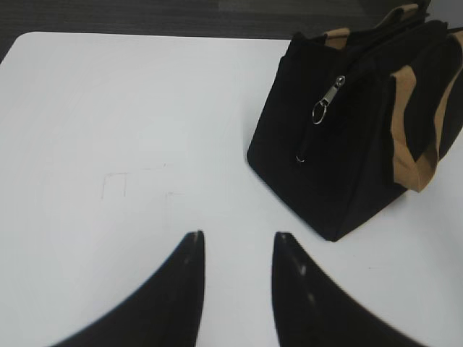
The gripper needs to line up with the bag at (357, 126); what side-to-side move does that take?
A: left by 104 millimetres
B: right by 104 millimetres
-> B: right by 104 millimetres
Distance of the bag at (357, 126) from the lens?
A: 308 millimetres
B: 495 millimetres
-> A: 308 millimetres
